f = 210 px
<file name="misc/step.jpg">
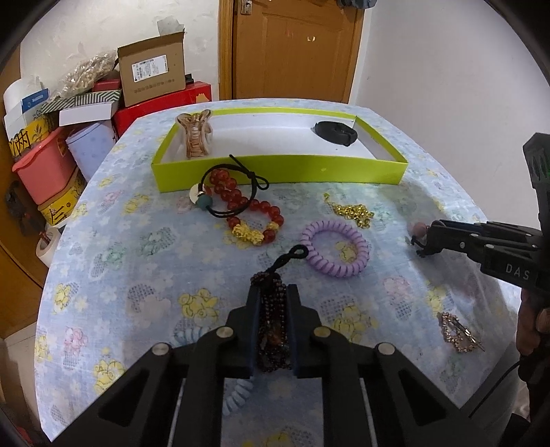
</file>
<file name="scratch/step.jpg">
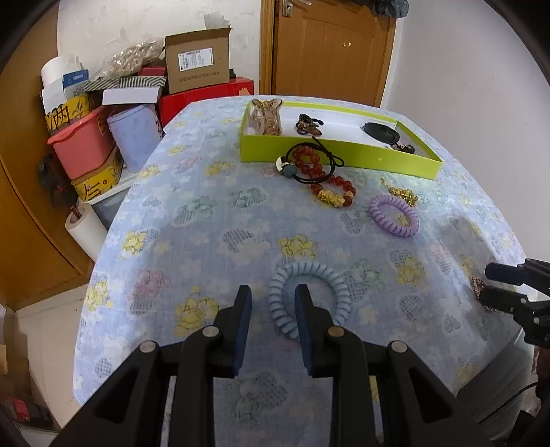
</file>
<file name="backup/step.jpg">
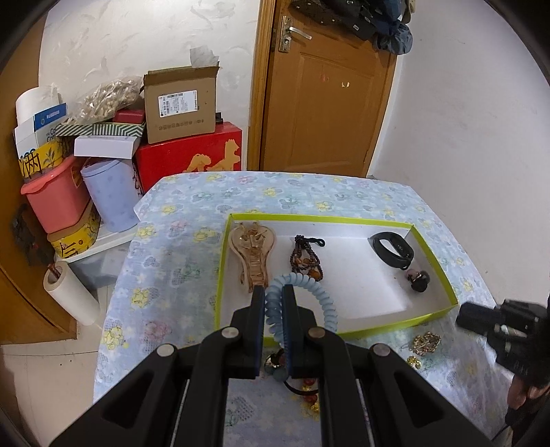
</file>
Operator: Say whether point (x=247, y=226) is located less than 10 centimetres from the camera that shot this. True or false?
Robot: false
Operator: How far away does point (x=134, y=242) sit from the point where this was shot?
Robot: Point (x=134, y=242) sits about 24.5 centimetres away.
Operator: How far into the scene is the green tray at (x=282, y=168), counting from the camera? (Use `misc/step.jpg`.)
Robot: Somewhere near 19.0 centimetres.
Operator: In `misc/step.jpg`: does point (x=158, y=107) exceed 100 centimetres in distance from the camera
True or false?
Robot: false
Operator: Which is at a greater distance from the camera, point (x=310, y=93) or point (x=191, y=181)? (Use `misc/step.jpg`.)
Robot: Point (x=310, y=93), it's more distant.
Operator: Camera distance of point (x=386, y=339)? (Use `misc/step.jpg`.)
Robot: 11.3 centimetres from the camera.
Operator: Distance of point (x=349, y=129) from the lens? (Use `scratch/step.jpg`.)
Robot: 31.0 centimetres.
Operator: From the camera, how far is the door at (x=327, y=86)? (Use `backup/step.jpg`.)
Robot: Close to 82.1 centimetres.
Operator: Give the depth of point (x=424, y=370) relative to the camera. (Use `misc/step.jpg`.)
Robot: Roughly 9.5 centimetres.
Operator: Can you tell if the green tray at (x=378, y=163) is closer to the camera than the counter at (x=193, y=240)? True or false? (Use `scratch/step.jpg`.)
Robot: false
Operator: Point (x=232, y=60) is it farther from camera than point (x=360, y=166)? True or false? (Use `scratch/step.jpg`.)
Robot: true
